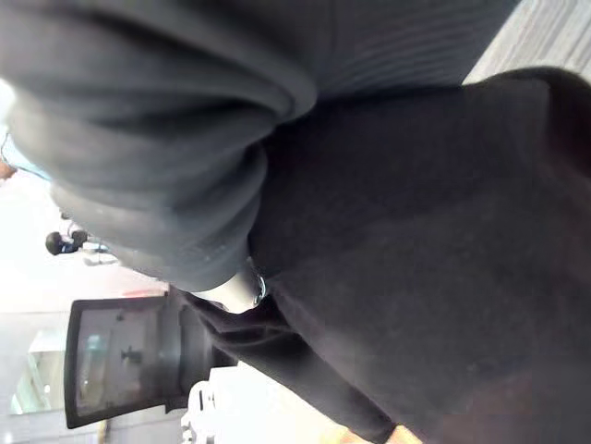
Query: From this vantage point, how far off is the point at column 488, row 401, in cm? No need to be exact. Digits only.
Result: 8
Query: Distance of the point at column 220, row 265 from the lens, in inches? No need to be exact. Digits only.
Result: 3
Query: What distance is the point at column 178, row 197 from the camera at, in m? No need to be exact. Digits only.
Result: 0.05
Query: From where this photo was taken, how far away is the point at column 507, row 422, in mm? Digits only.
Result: 78
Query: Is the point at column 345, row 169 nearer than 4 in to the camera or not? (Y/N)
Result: Y
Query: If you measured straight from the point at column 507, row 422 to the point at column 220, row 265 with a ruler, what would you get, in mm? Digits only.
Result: 92
